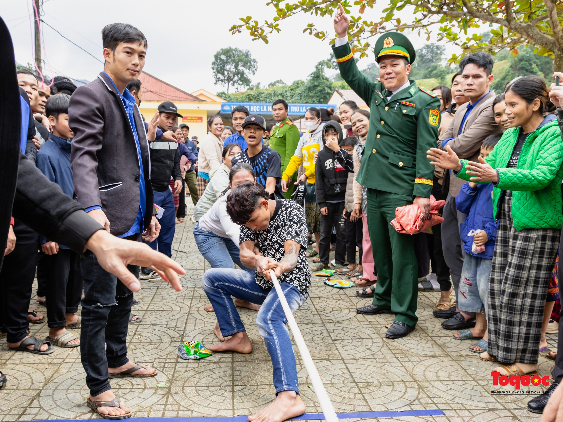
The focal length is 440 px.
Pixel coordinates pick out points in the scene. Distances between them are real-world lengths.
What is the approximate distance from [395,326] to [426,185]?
1223 millimetres

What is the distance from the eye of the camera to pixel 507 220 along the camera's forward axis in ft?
10.3

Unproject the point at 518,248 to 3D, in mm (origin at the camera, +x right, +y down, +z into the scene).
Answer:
(1583, 248, 2994)

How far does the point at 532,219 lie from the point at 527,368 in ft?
3.32

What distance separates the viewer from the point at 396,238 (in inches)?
154

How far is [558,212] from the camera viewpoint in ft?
9.50

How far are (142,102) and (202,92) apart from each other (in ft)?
28.8

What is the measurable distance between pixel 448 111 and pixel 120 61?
405cm

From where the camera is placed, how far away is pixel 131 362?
302 cm

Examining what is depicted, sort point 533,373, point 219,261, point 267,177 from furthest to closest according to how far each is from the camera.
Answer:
point 267,177, point 219,261, point 533,373

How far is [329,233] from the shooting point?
6239 millimetres

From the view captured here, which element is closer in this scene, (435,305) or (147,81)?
(435,305)

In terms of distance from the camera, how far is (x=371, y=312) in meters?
4.34

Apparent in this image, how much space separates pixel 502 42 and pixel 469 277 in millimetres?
4168

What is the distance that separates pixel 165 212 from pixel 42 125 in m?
1.72

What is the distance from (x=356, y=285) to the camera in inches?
213

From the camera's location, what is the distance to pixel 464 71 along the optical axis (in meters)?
4.04

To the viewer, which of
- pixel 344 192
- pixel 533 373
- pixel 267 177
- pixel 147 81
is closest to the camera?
pixel 533 373

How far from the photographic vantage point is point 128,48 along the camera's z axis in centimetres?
265

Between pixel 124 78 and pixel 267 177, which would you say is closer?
pixel 124 78

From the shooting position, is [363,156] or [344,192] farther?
[344,192]

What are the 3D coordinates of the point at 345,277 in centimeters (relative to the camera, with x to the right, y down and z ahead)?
(83, 87, 581)

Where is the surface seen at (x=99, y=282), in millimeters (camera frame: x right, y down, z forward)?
(-1042, 409, 2534)
